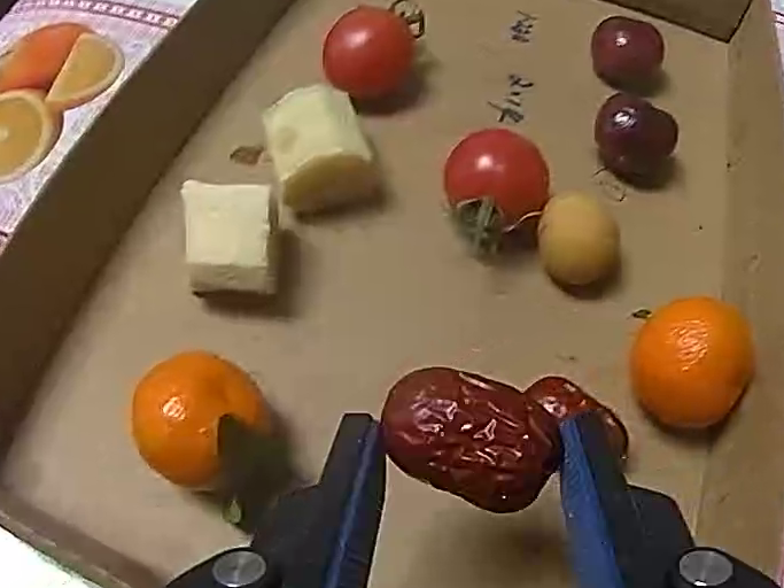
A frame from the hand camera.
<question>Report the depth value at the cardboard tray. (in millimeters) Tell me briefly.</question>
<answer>166 millimeters or so.</answer>
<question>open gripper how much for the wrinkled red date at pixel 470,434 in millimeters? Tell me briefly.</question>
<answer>Around 21 millimeters, I'd say.</answer>
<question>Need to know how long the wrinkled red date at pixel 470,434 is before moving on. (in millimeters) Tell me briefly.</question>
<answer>Maybe 30 millimeters.</answer>
